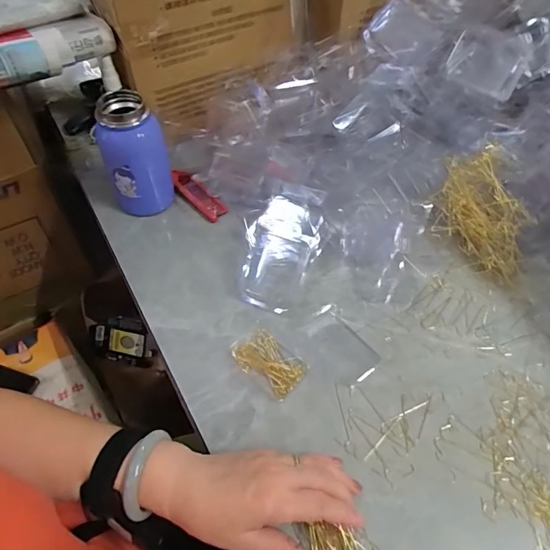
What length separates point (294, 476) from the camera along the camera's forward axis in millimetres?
325

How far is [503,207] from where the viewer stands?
19.60 inches

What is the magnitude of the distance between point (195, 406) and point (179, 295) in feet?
0.444

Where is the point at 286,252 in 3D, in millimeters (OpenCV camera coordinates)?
(14, -27, 500)

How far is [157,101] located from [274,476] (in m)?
0.517

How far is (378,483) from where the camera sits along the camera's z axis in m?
0.369

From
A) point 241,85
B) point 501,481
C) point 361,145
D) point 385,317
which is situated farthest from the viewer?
point 241,85

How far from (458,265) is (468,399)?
0.559 ft

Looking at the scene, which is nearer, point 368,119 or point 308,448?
point 308,448

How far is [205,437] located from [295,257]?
22.3 cm

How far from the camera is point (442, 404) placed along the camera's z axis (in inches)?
16.32

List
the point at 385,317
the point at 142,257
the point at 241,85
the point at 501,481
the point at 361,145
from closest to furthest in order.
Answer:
the point at 501,481 < the point at 385,317 < the point at 142,257 < the point at 361,145 < the point at 241,85

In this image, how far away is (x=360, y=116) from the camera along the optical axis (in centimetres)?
60.1

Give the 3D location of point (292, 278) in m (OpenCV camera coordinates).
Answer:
(0.021, 0.005, 0.493)

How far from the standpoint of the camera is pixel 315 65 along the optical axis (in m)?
0.590

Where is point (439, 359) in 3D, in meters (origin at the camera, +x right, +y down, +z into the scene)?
(0.173, 0.089, 0.444)

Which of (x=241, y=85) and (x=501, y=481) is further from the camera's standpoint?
(x=241, y=85)

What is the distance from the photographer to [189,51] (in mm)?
573

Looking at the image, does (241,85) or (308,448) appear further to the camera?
(241,85)

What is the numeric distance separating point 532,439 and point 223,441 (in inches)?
11.36

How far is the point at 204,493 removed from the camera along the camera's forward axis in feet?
1.030

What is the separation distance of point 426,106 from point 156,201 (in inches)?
16.27

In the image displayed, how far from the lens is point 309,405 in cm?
40.9
